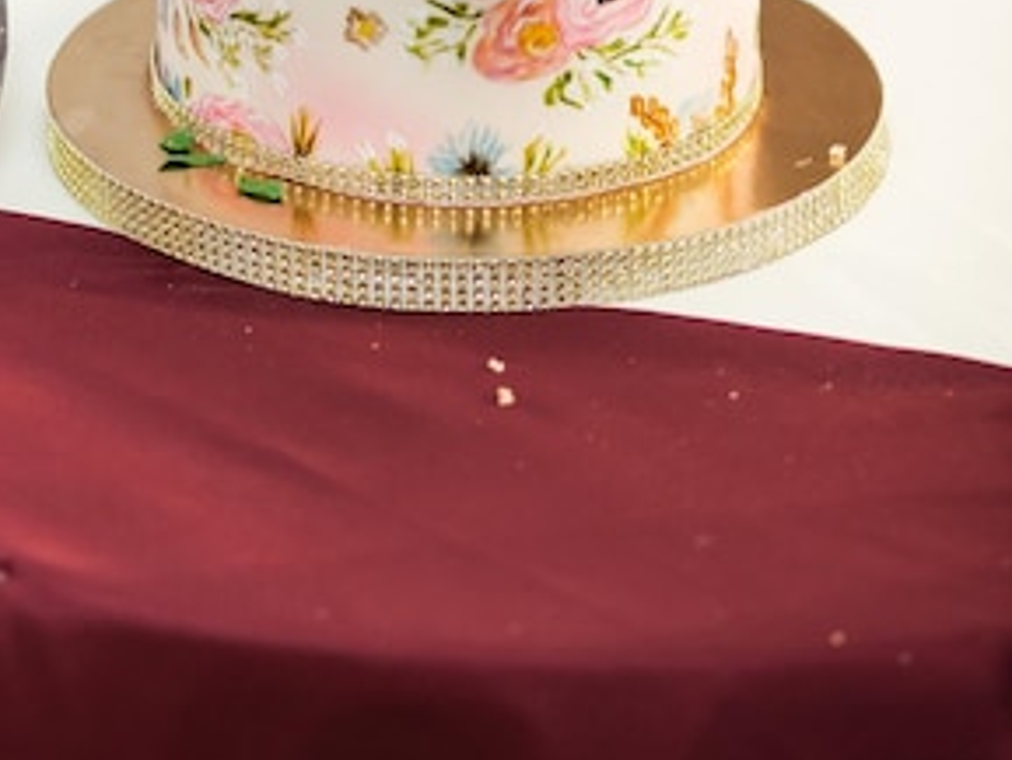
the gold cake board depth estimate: 1.3 m
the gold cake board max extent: 0.3 m
